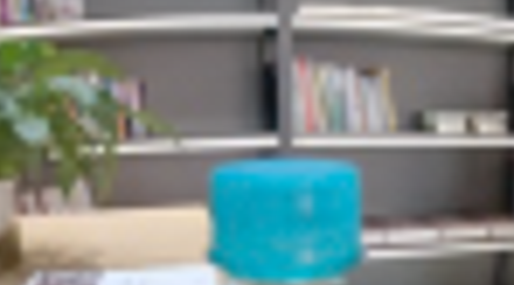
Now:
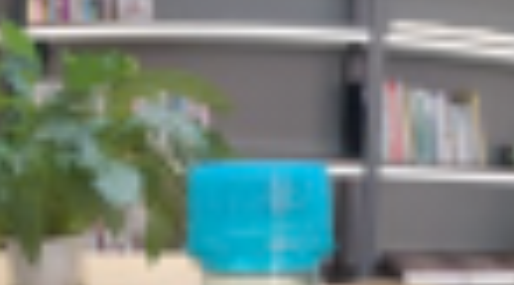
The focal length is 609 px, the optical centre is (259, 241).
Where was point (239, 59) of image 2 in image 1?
[164, 49]
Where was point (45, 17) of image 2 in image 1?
out of view
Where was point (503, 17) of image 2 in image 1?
out of view
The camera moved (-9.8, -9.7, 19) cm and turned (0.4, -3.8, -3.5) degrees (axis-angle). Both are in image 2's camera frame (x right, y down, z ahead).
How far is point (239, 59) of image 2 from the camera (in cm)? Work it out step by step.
Same point in image 1: (164, 49)
Lens distortion: too large to triangulate
Depth by eye ≈ 201.5 cm
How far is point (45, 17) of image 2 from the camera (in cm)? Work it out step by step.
Same point in image 1: out of view, so can't triangulate
Depth by eye ≈ 170.8 cm
